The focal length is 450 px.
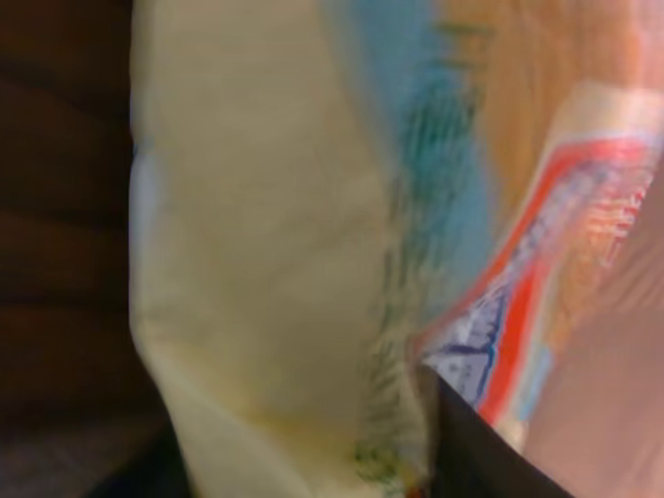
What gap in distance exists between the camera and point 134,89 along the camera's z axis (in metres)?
0.071

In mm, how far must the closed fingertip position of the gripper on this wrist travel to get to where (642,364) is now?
361

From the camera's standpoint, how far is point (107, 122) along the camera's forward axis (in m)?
0.069

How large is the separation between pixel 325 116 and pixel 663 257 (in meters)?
0.360

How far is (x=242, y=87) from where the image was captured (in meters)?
0.074

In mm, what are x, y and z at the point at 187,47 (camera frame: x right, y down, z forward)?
(-23, -32, 71)

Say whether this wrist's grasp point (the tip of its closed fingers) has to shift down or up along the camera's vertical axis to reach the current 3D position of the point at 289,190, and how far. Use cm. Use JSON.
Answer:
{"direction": "up", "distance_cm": 4.4}

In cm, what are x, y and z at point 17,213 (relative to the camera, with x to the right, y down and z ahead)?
(-4.7, -0.5, 6.3)

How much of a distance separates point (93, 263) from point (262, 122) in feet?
0.120

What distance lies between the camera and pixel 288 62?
3.00 inches

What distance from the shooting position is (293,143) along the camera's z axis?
0.253ft

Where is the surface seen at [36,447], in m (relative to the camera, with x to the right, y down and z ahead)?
(-0.049, 0.033, 0.071)

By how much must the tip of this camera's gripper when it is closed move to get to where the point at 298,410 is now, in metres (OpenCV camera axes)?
(0.000, -0.008, -0.022)

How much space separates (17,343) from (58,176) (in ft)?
0.088

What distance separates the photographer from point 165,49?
70 millimetres

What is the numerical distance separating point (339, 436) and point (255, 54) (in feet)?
0.210

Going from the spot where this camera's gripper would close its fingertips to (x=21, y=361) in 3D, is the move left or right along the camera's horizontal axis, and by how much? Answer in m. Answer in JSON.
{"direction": "left", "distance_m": 0.043}

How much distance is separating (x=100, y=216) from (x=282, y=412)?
4.4 cm

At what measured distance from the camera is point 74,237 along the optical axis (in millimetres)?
69

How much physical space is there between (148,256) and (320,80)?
4.2 cm

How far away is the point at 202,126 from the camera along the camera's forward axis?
0.238ft

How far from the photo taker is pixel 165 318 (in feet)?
0.236
